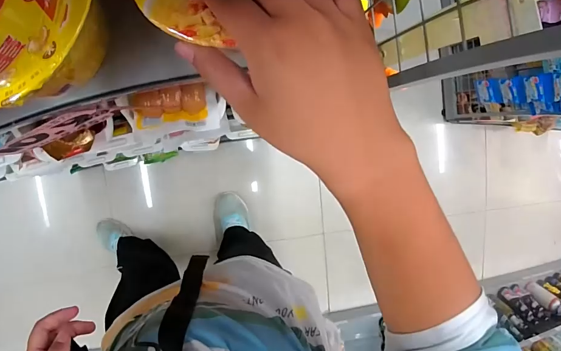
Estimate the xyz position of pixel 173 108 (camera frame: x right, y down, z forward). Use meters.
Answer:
(-0.131, -0.086, 0.443)

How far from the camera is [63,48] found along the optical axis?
0.716 ft

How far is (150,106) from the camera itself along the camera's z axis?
440 millimetres

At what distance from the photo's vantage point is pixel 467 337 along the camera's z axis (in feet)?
0.85

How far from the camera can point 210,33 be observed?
232 mm

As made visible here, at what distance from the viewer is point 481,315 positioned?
0.27m

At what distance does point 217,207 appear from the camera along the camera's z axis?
4.339 ft

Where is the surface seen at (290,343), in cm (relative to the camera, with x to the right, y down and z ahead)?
(1.0, 17.8, 36.9)

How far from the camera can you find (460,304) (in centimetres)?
25.5

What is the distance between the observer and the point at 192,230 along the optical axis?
1.32 m

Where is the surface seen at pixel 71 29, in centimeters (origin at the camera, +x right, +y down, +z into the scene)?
(-14.4, -10.9, 21.8)

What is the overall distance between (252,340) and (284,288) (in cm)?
13.8

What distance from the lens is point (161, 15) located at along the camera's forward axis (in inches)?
8.90
